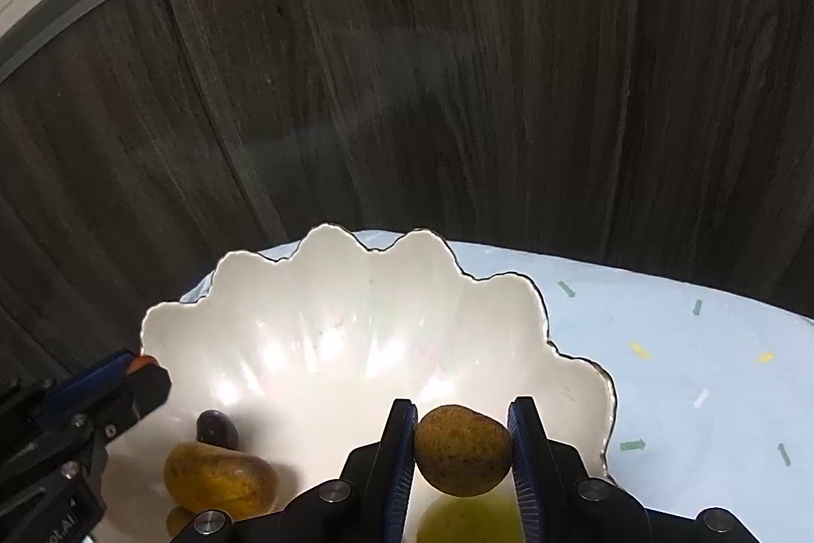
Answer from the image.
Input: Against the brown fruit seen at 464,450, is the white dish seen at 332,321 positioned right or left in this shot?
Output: left
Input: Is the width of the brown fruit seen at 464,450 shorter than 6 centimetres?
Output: yes
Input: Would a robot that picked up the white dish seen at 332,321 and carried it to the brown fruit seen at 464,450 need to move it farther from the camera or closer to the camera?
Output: closer
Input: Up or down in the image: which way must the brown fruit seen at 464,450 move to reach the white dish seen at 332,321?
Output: up
